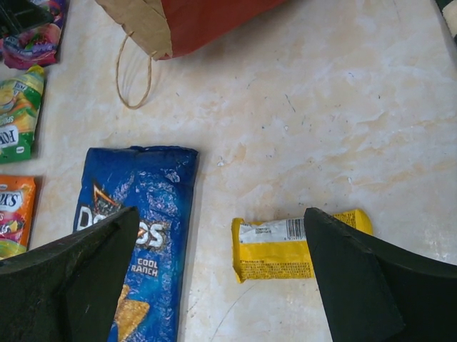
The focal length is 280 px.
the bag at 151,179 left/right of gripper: left
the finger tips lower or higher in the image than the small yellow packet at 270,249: higher
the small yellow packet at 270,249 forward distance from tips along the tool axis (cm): 3
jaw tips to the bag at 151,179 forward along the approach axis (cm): 12
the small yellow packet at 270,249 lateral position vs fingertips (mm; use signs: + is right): 43
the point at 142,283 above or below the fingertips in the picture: below
